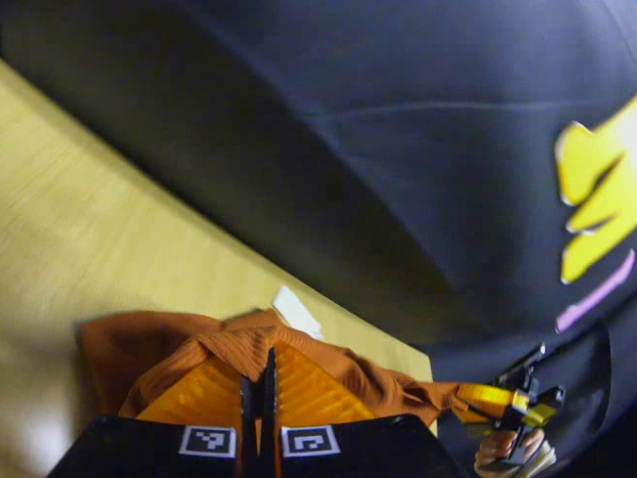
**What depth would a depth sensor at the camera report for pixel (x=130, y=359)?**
17.6 cm.

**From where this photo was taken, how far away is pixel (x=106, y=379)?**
15.7 cm.

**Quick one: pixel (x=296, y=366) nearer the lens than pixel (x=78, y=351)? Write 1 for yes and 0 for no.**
1

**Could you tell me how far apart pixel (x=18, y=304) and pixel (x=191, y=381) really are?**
15.6 cm.

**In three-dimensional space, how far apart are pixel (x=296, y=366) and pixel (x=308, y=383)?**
1.5 cm.

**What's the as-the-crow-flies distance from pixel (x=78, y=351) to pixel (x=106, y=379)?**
3.3 cm.

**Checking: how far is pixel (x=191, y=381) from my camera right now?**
10.0 cm.

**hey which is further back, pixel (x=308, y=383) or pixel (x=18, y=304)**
Pixel (x=18, y=304).

